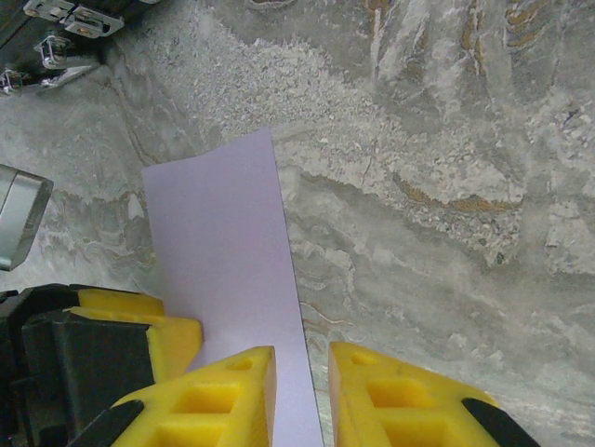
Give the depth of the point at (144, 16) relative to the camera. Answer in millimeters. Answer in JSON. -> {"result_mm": 216}
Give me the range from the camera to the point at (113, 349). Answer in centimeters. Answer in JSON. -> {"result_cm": 15.5}
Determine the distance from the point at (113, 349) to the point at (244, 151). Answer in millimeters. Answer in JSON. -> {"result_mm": 105}
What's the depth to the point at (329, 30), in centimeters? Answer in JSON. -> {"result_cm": 13.7}
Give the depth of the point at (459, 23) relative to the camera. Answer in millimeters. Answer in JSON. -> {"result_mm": 108}
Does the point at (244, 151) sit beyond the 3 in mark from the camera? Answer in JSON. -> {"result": true}
